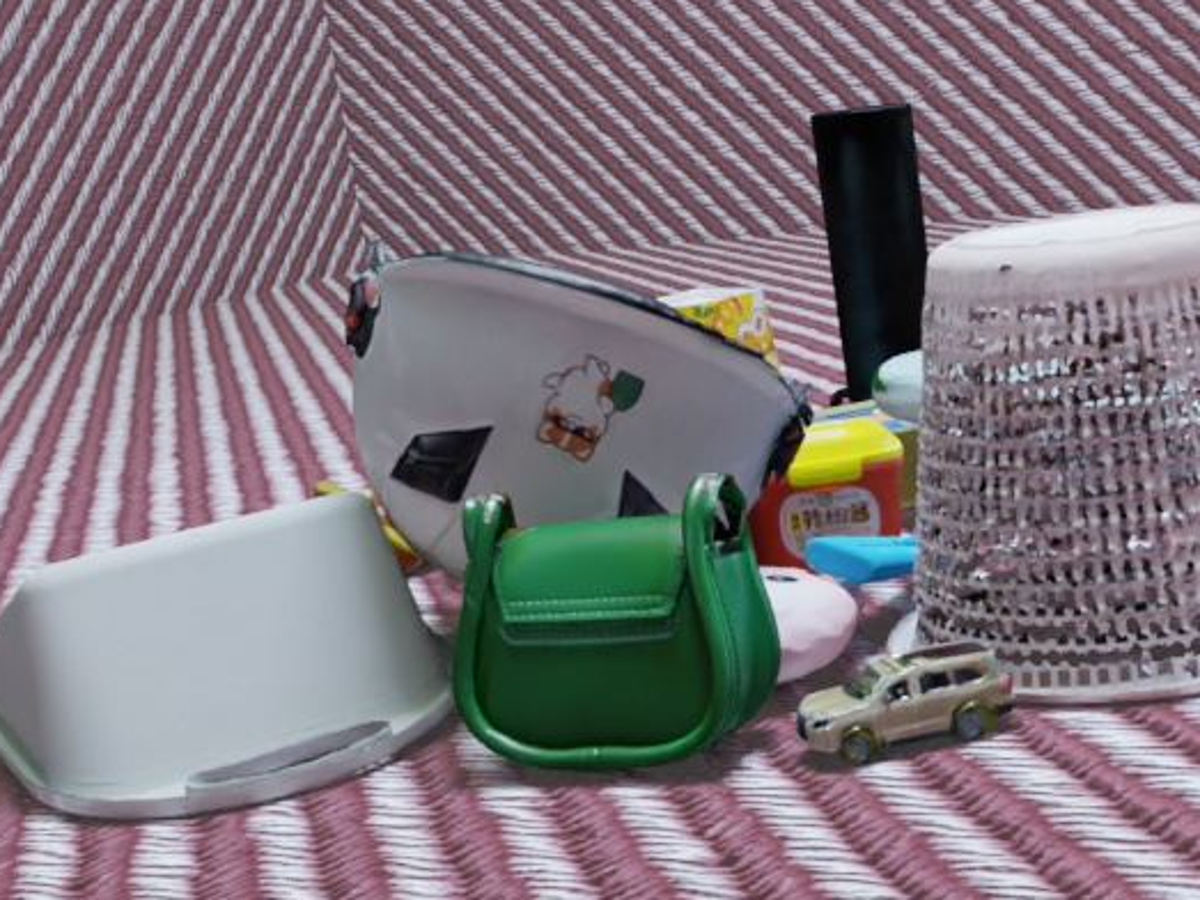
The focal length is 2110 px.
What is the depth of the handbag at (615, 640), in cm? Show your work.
Opposite edges: (453, 648), (781, 648)
Physical span parallel to the image plane ≈ 13.9 cm
Apparent span = 781 - 453 = 328 px
Depth = focal length * physical span / apparent span = 2110 * 13.9 / 328 = 89.4 cm
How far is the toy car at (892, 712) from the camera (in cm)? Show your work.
Opposite edges: (795, 727), (1011, 677)
Physical span parallel to the image plane ≈ 9.1 cm
Apparent span = sqrt((1011 - 795)^2 + (727 - 677)^2) = 222 px
Depth = focal length * physical span / apparent span = 2110 * 9.1 / 222 = 86.5 cm
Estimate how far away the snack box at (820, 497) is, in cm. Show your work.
Opposite edges: (808, 425), (807, 566)
Physical span parallel to the image plane ≈ 7.7 cm
Apparent span = sqrt((808 - 807)^2 + (566 - 425)^2) = 141 px
Depth = focal length * physical span / apparent span = 2110 * 7.7 / 141 = 115.2 cm
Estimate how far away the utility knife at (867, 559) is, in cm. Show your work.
Opposite edges: (805, 560), (916, 558)
Physical span parallel to the image plane ≈ 5.7 cm
Apparent span = sqrt((916 - 805)^2 + (560 - 558)^2) = 111 px
Depth = focal length * physical span / apparent span = 2110 * 5.7 / 111 = 108.4 cm
